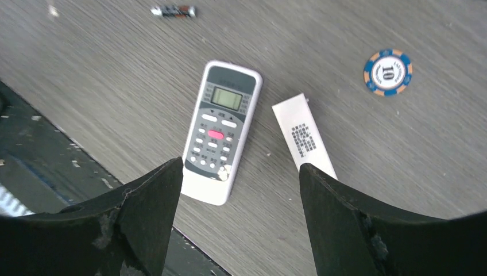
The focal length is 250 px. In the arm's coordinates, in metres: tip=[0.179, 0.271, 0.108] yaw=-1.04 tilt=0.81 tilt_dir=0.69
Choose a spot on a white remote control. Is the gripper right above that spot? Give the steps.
White remote control: pixel (230, 86)
Going straight down, the gripper lands at: (257, 147)
Gap right in the picture ≈ -0.022 m
Gap up in the picture ≈ 0.057 m
Picture right, in the arm's axes = (cos(yaw), sin(yaw)) = (cos(-1.04), sin(-1.04)) = (0.506, -0.862)
Picture up, in the arm's axes = (-sin(yaw), cos(yaw)) = (0.862, 0.506)
Move = gap right · picture right + gap up · picture up = -0.022 · (0.506, -0.862) + 0.057 · (0.862, 0.506) = (0.038, 0.048) m
New position = tip + move = (0.179, 0.271) + (0.038, 0.048) = (0.217, 0.319) m
Distance to move = √(0.038² + 0.048²) = 0.061 m
Lined up (within 0.02 m)? 0.061 ≥ 0.02, so no
